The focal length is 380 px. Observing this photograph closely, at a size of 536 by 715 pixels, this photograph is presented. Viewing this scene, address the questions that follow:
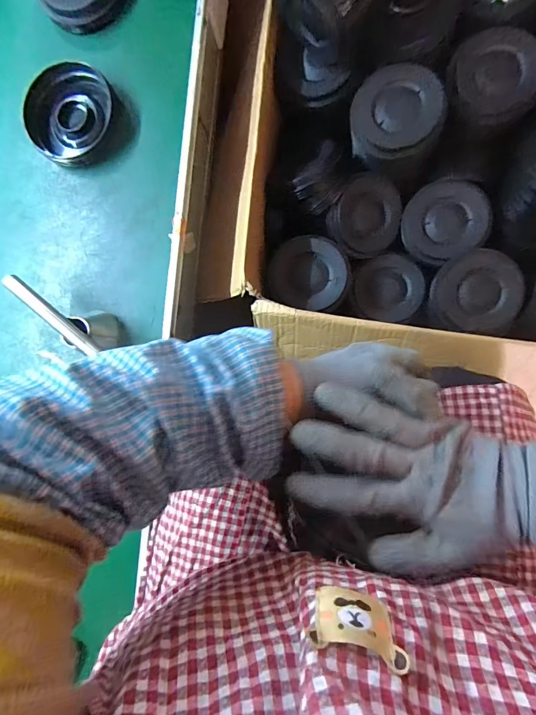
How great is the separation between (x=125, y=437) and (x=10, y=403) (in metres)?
0.06

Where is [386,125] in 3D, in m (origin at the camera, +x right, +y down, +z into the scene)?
(0.161, -0.314, 0.510)

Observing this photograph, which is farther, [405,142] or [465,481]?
[405,142]

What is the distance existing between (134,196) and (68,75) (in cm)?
15.7

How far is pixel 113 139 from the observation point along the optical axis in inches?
19.62

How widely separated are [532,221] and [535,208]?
1.7cm

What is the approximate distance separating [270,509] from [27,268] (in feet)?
1.48

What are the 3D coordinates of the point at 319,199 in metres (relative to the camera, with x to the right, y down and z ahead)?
(0.076, -0.233, 0.557)

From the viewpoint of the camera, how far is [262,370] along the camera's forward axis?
0.25m

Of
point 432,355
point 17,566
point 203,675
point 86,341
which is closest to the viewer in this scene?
point 17,566

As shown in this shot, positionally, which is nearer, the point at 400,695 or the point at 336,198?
the point at 400,695

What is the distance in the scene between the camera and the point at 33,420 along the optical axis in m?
0.18

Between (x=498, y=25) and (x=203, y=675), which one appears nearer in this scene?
(x=203, y=675)

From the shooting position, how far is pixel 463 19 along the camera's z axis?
0.48 m

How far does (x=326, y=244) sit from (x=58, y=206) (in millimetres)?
373

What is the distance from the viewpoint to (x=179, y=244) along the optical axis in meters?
0.49

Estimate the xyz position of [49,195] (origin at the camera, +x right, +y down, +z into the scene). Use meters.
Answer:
(-0.294, -0.218, 0.506)

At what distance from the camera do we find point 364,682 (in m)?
0.16

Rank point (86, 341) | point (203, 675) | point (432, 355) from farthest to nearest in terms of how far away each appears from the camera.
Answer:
point (432, 355), point (86, 341), point (203, 675)

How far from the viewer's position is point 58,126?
1.614ft

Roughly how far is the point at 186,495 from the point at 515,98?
0.64 metres

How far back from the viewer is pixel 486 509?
23.3cm

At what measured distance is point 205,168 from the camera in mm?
621
